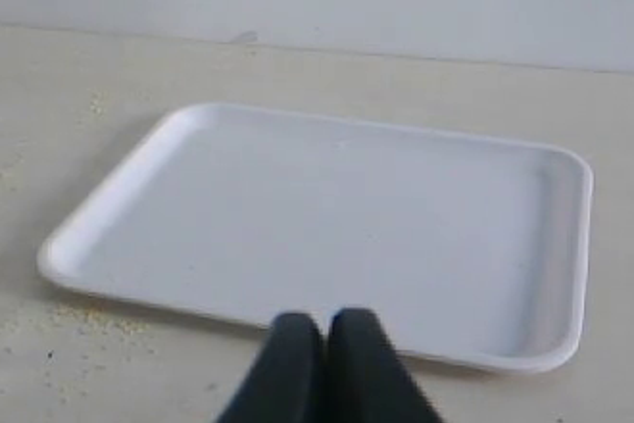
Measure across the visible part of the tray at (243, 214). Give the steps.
Actual size ≈ 26.6 cm
Edges: (87, 199), (586, 266)
Size in pixels = √((586 - 87)² + (266 - 199)²) = 503 px
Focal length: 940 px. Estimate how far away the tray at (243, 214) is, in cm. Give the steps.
Depth = focal length × actual size / size in pixels = 940 × 26.6 / 503 = 49.7 cm
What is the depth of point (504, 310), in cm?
44.9
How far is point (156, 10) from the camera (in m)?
0.74
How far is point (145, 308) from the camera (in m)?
0.45
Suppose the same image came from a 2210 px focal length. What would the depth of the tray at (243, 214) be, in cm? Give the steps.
Depth = focal length × actual size / size in pixels = 2210 × 26.6 / 503 = 116.9 cm
